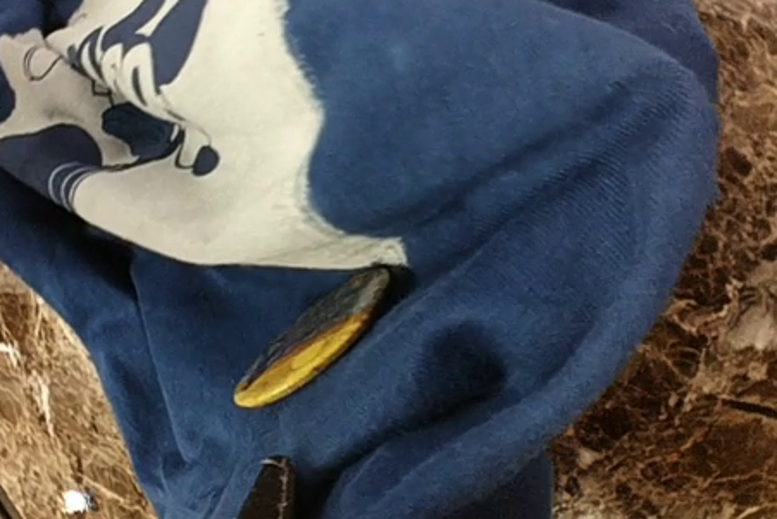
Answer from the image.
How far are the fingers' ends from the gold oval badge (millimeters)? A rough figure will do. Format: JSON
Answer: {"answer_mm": 30}
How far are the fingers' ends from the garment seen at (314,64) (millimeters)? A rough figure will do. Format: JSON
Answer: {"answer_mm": 73}
